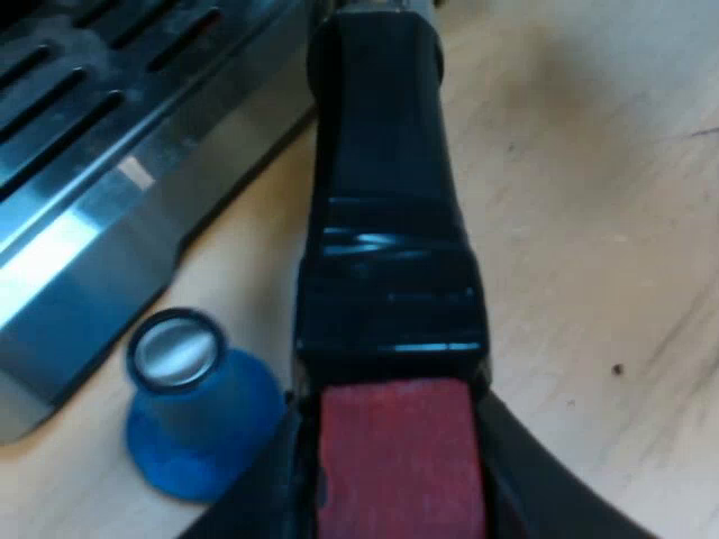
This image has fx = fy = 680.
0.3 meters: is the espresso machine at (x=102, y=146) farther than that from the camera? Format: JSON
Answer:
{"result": false}
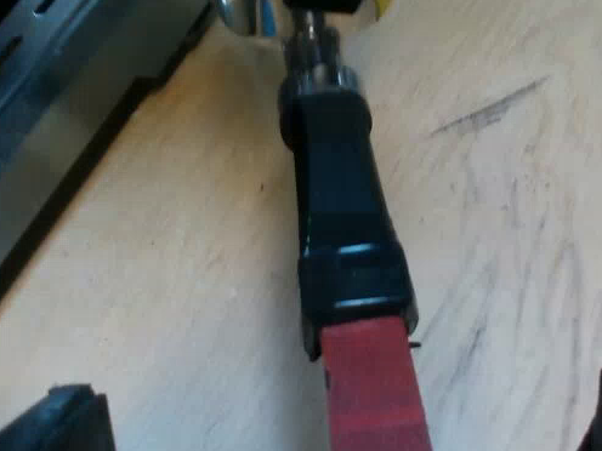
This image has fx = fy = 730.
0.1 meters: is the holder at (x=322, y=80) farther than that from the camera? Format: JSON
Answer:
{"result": true}
